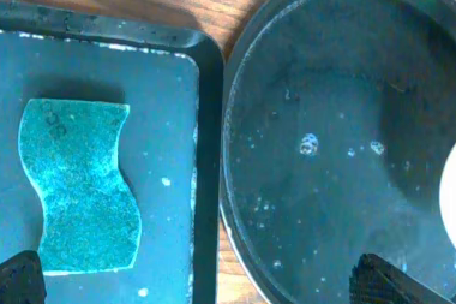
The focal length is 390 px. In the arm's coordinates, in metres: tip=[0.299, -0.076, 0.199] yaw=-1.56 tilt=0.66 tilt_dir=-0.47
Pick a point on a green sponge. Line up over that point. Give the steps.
Green sponge: pixel (78, 204)
Where the gripper would land: (104, 214)
Offset right in the image ≈ -0.018 m
Offset up in the image ≈ 0.006 m
Image right, in the arm's axes = (cos(yaw), sin(yaw)) = (cos(-1.56), sin(-1.56)) = (0.011, -1.000)
Image up, in the arm's axes = (-sin(yaw), cos(yaw)) = (1.000, 0.011)
Move = offset right * image right + offset up * image up = -0.018 * (0.011, -1.000) + 0.006 * (1.000, 0.011) = (0.006, 0.018) m
New position = tip + move = (0.299, -0.076) + (0.006, 0.018) = (0.305, -0.058) m
Length of the move = sqrt(0.006^2 + 0.018^2) = 0.019 m
Lined up before the move (within 0.02 m)? 0.019 < 0.02, so yes
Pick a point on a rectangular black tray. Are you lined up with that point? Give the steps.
Rectangular black tray: pixel (160, 135)
Where the gripper would land: (104, 214)
Offset right in the image ≈ 0.043 m
Offset up in the image ≈ 0.060 m
Image right, in the arm's axes = (cos(yaw), sin(yaw)) = (cos(-1.56), sin(-1.56)) = (0.011, -1.000)
Image up, in the arm's axes = (-sin(yaw), cos(yaw)) = (1.000, 0.011)
Move = offset right * image right + offset up * image up = 0.043 * (0.011, -1.000) + 0.060 * (1.000, 0.011) = (0.060, -0.042) m
New position = tip + move = (0.299, -0.076) + (0.060, -0.042) = (0.359, -0.118) m
Length of the move = sqrt(0.060^2 + (-0.042)^2) = 0.073 m
Lined up (within 0.02 m)? 0.073 >= 0.02, so no
